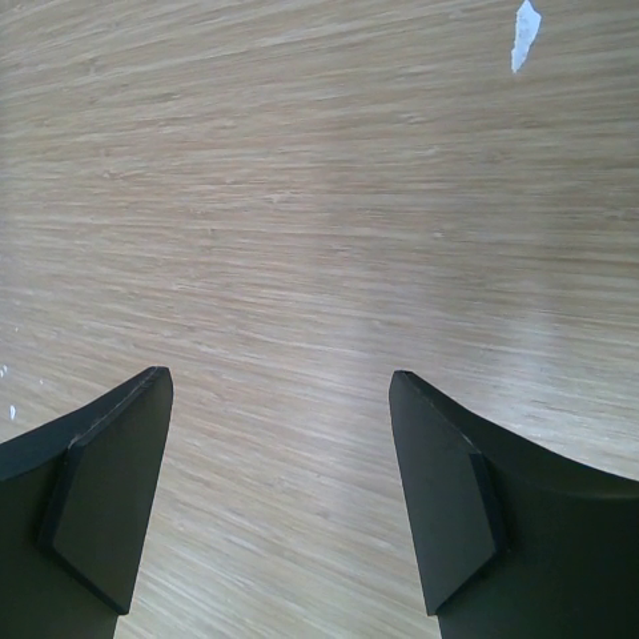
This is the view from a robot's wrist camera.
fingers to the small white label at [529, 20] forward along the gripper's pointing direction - 16.5 cm.
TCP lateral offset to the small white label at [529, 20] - Right 10.9 cm.
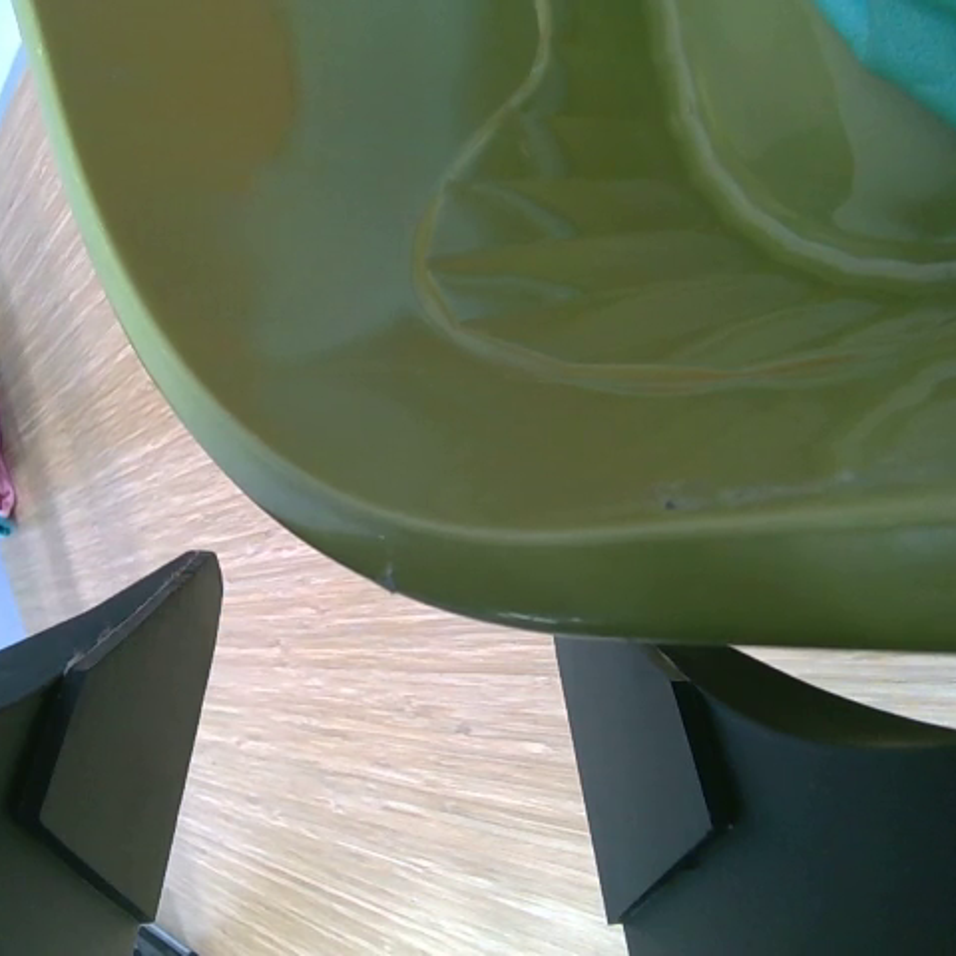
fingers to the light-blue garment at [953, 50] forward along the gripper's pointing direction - 5.8 cm.
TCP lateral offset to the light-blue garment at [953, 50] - Right 9.7 cm.
